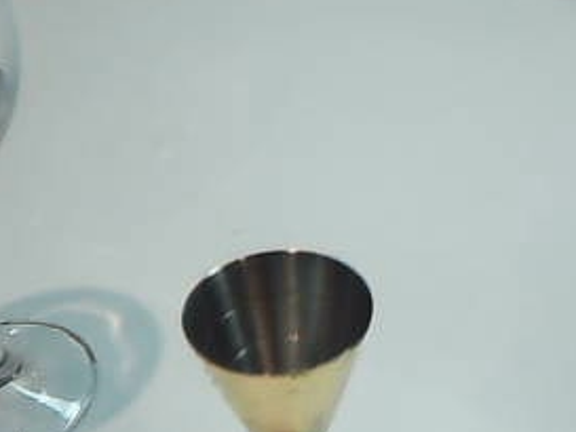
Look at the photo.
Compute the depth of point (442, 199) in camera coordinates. 45 centimetres
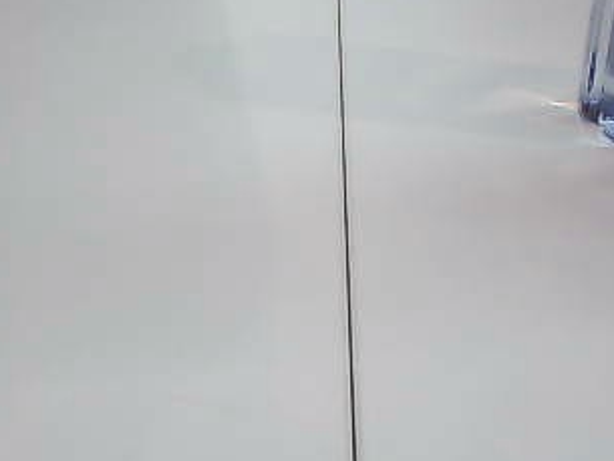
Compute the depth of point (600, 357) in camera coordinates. 27 centimetres
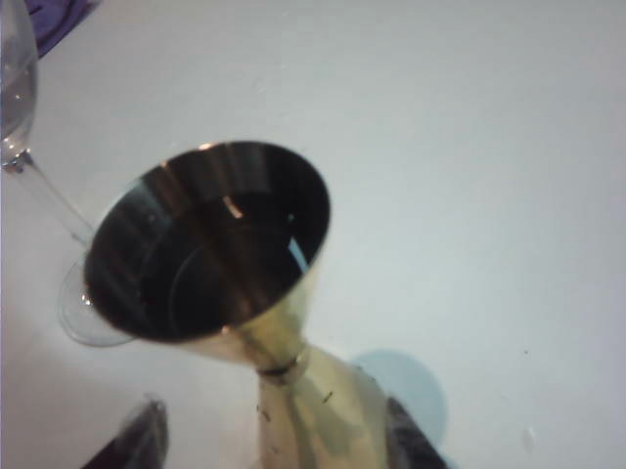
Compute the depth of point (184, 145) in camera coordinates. 30 centimetres
